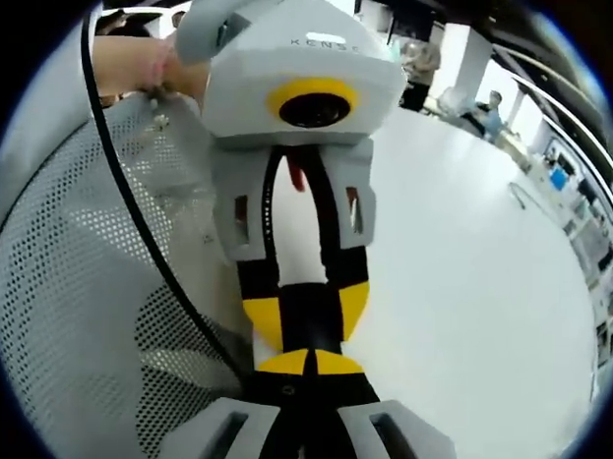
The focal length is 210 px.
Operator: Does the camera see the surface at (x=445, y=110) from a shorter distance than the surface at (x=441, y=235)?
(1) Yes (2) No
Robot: (2) No
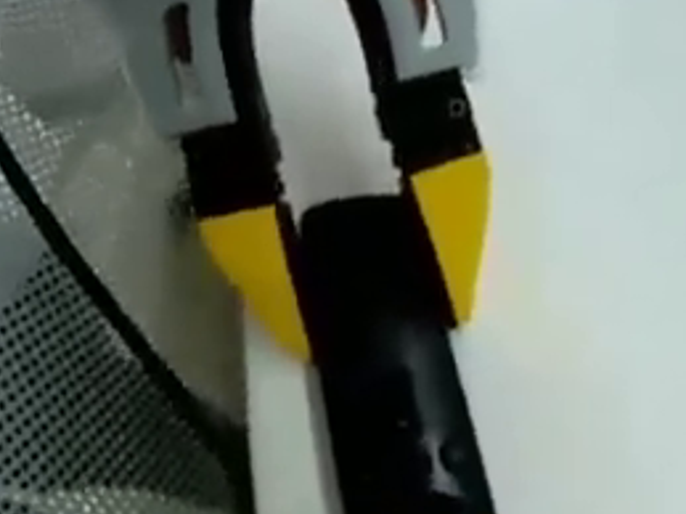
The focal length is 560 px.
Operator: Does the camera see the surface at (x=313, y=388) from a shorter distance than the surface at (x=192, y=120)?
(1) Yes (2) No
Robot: (2) No
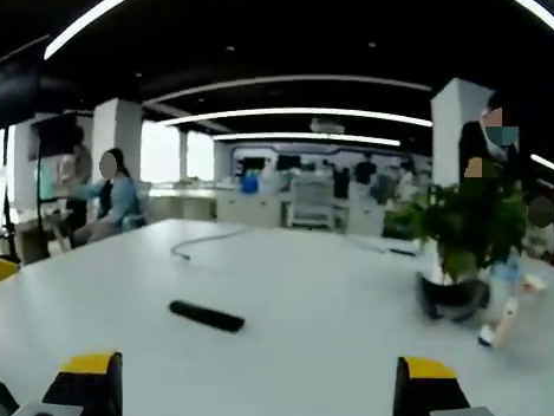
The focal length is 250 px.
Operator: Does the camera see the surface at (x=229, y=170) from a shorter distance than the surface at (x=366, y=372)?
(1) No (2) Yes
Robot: (1) No
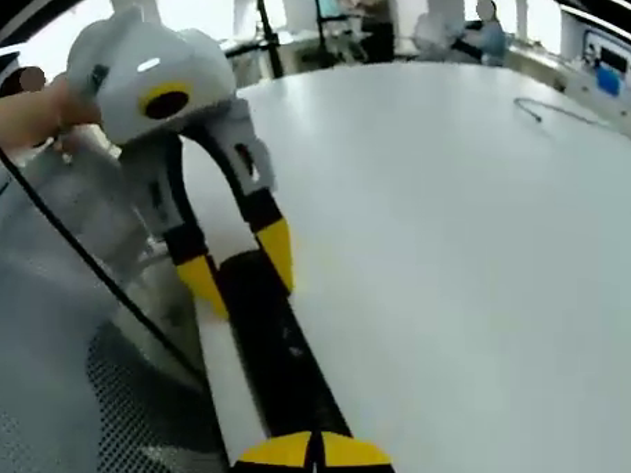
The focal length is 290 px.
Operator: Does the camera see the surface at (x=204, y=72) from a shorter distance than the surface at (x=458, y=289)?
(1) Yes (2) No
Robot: (1) Yes
